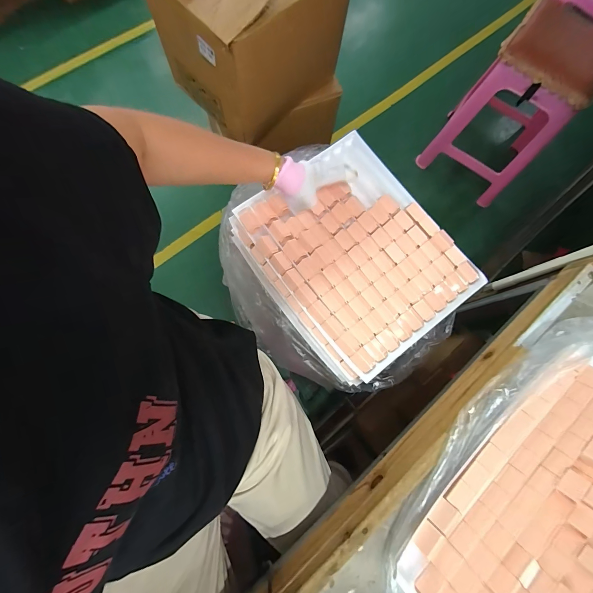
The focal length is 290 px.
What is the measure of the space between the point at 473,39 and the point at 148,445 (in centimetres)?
211.2

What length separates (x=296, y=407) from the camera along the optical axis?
50.1cm

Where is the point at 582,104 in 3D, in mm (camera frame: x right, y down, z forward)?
(817, -549, 840)

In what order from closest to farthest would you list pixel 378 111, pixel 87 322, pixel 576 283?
pixel 87 322
pixel 576 283
pixel 378 111

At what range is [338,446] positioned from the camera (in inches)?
37.79

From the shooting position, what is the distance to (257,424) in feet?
1.399

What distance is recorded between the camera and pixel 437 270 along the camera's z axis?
0.541 metres

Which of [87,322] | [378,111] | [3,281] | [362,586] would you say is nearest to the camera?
[3,281]

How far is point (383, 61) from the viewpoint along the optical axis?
1.567m

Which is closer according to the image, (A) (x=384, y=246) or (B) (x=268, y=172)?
(B) (x=268, y=172)

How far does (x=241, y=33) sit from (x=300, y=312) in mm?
587

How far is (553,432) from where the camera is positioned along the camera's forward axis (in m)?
0.384

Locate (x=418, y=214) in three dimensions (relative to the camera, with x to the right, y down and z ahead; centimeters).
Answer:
(23.7, -15.9, 57.2)

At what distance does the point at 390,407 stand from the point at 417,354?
0.668 ft

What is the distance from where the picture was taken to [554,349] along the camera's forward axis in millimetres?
389

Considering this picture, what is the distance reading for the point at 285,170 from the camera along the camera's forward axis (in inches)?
17.85

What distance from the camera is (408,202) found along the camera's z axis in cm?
58.6

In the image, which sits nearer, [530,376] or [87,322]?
[87,322]

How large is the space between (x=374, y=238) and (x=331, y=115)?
0.707 meters

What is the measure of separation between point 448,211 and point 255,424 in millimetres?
1271

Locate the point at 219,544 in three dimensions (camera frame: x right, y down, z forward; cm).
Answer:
(-12.5, 39.9, 47.4)

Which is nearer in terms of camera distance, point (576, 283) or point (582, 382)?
point (582, 382)

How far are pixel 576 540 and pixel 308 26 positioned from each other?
1064mm
